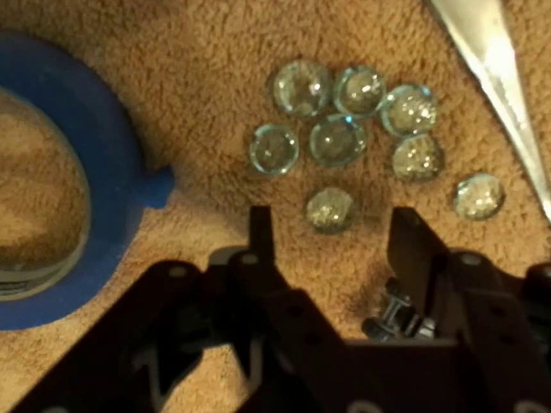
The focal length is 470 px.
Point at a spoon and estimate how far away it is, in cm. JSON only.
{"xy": [498, 63], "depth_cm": 15.9}
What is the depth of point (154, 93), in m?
0.166
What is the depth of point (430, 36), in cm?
15.8
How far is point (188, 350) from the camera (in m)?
0.118
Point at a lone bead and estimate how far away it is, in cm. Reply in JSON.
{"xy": [480, 196], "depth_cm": 17.7}
